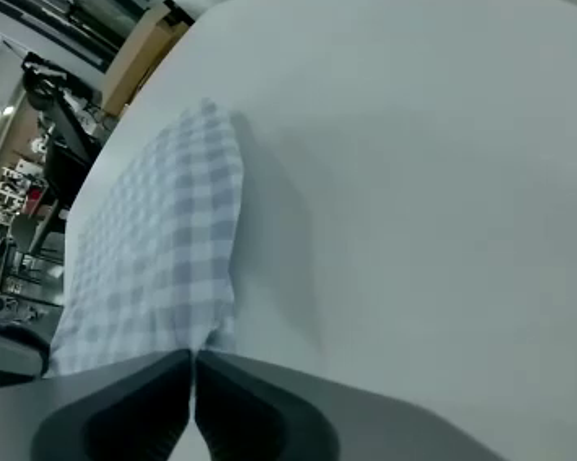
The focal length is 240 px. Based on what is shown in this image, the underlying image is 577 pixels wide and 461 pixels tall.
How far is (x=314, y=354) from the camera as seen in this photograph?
120mm

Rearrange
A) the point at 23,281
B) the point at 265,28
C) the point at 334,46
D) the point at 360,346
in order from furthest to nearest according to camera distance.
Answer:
the point at 23,281
the point at 265,28
the point at 334,46
the point at 360,346

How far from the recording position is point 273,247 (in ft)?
0.499

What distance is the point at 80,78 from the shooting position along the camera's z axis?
220.9cm

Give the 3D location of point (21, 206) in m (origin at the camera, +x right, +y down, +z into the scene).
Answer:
(-4.866, -0.498, 2.784)

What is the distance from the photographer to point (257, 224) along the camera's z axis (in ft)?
0.537

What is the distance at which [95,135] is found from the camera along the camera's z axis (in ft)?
9.760

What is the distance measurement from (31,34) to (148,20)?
11.351ft

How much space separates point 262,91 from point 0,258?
12.513 ft

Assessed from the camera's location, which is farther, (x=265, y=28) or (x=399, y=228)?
(x=265, y=28)

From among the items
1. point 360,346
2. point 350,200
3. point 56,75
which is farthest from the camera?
point 56,75

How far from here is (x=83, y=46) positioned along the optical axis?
5.111 feet

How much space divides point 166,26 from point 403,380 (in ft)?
2.164

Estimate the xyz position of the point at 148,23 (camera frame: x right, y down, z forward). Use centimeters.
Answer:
(-28.0, -50.0, 41.0)

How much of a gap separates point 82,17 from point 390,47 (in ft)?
7.449

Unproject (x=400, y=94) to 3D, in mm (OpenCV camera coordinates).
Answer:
(75, -83, 150)

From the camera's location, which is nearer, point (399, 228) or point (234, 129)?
point (399, 228)

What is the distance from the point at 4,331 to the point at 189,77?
0.429 metres

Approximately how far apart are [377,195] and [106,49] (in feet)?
9.300

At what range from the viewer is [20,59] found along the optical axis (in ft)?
5.813

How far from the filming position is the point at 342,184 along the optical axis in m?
0.148

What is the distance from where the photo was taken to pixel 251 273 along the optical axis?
0.152 meters

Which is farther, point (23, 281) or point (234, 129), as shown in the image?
point (23, 281)
